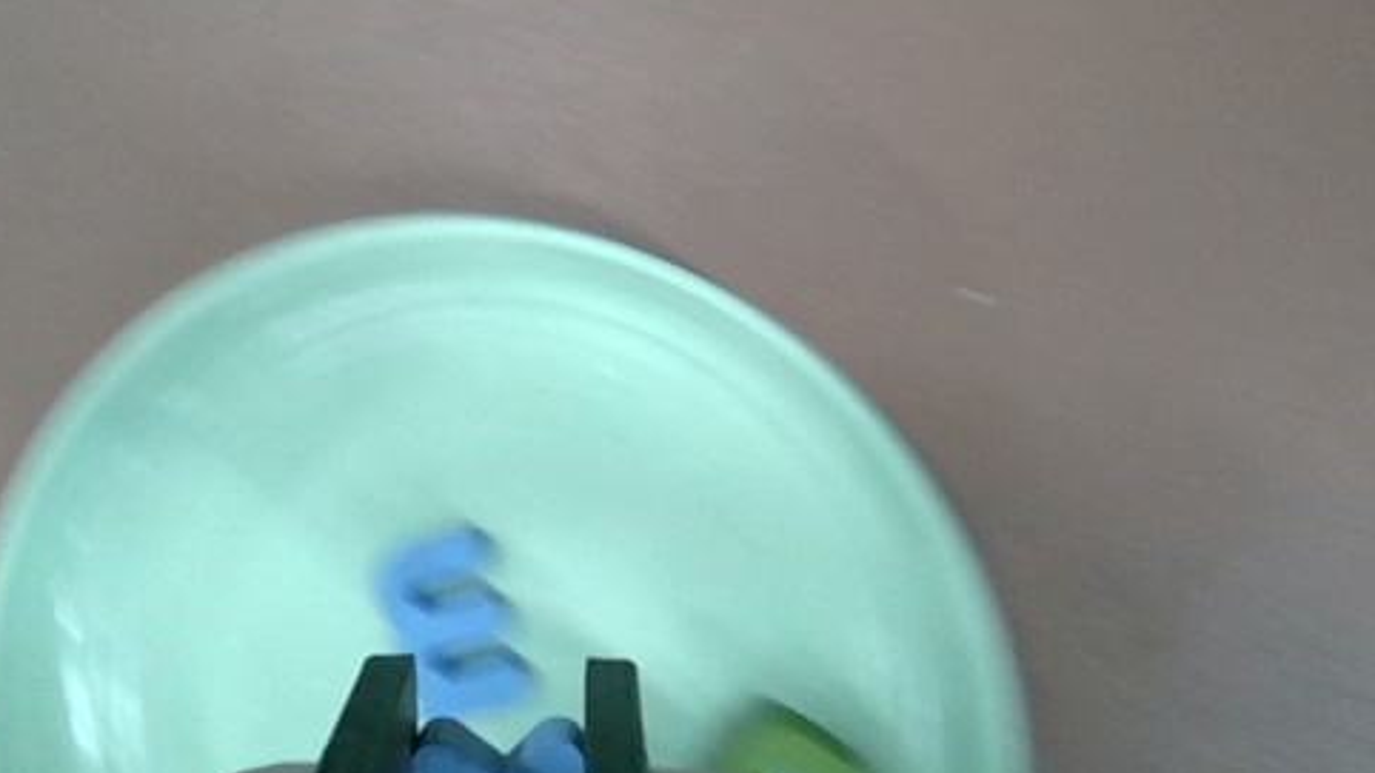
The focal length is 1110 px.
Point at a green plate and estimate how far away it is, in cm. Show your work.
Position in the image: (700, 506)
Opposite edges: (1, 510), (978, 568)
Size in the image = √((978 - 1)² + (568 - 510)²) = 979 px
Actual size ≈ 18.2 cm
Depth = focal length × actual size / size in the image = 1110 × 18.2 / 979 = 20.6 cm
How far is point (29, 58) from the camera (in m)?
0.236
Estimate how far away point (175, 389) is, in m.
0.217
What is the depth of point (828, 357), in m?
0.214
